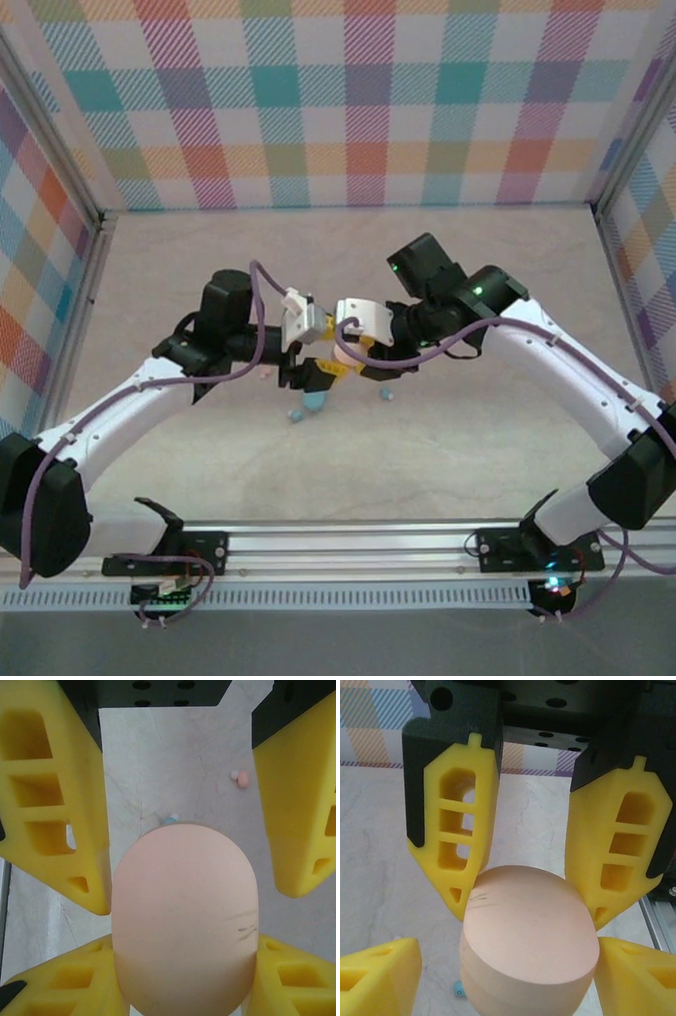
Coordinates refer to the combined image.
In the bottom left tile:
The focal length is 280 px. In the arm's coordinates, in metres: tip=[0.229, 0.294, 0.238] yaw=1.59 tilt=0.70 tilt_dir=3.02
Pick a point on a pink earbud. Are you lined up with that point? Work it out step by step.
Pink earbud: pixel (242, 779)
Spot straight below the gripper: (185, 952)
Error right in the image ≈ 0.100 m
Error up in the image ≈ 0.177 m
Image right, in the arm's axes = (cos(yaw), sin(yaw)) = (cos(1.59), sin(1.59)) = (-0.019, 1.000)
Image up, in the arm's axes = (-sin(yaw), cos(yaw)) = (-1.000, -0.019)
Move = error right * image right + error up * image up = 0.100 * (-0.019, 1.000) + 0.177 * (-1.000, -0.019) = (-0.179, 0.097) m
New position = tip + move = (0.229, 0.294) + (-0.179, 0.097) = (0.050, 0.391) m
Distance to move = sqrt((-0.179)^2 + 0.097^2) = 0.204 m
Lined up (within 0.02 m)? 0.204 >= 0.02, so no
